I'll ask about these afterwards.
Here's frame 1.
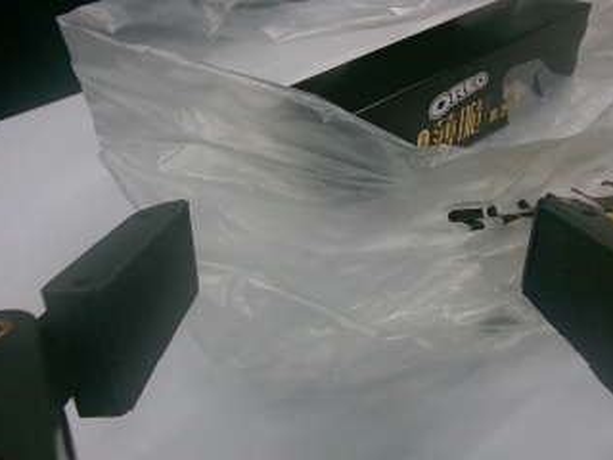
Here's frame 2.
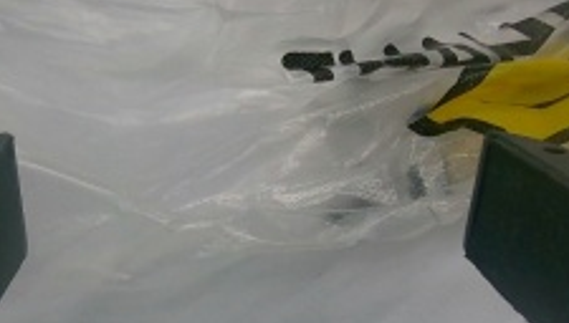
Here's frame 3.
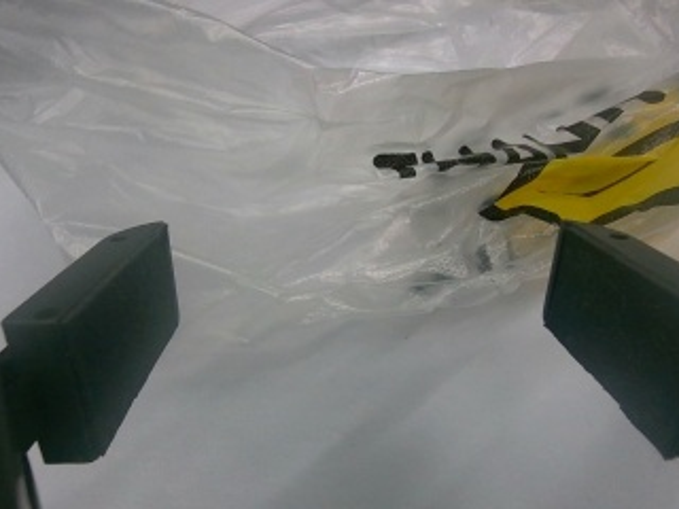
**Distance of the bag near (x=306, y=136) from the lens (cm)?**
Estimated at 13.0 centimeters.

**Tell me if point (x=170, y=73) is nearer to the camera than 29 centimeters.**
Yes.

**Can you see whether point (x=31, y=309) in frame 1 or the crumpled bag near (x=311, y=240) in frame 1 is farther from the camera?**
Point (x=31, y=309) in frame 1 is more distant.

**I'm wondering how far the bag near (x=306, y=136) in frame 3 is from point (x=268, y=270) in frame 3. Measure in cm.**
Best guess: 4.3 centimeters.

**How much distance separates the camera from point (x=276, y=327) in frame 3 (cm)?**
12.5 centimeters, roughly.

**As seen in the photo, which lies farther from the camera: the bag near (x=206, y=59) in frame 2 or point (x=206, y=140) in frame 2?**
Farther: point (x=206, y=140) in frame 2

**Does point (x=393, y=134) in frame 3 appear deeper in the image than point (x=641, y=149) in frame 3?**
No.

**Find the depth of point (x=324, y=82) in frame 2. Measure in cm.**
Depth: 14.7 centimeters.

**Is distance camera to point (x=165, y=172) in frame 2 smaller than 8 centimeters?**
No.

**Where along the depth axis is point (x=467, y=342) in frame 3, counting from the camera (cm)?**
That's 14.5 centimeters.

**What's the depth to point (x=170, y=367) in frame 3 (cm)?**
About 14.6 centimeters from the camera.

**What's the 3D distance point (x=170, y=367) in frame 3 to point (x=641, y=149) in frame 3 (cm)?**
I get 17.9 centimeters.

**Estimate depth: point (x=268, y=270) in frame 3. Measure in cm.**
14.5 centimeters or so.

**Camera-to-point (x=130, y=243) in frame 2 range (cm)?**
Its depth is about 11.6 centimeters.

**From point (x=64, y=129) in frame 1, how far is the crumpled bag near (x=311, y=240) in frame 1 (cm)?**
~27.8 centimeters

